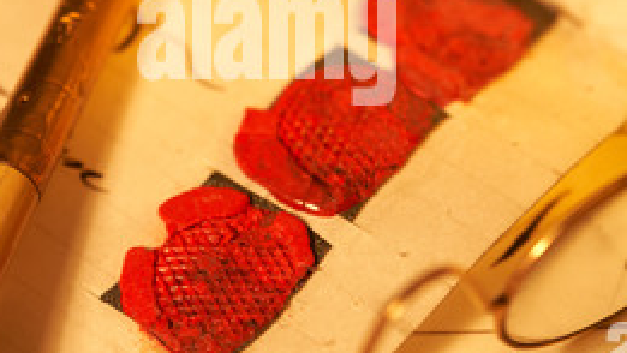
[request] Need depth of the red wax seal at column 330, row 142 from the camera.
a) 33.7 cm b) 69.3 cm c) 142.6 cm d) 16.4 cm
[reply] d
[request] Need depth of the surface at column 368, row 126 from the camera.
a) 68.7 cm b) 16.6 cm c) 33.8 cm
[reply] b
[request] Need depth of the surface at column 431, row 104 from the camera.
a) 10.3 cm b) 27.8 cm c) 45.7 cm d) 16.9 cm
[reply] d
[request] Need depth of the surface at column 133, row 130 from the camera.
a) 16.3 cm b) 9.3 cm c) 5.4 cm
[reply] a
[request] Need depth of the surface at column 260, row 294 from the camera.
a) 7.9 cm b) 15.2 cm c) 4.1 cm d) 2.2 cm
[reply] b
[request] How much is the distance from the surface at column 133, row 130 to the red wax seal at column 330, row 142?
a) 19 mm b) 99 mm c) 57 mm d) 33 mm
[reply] a
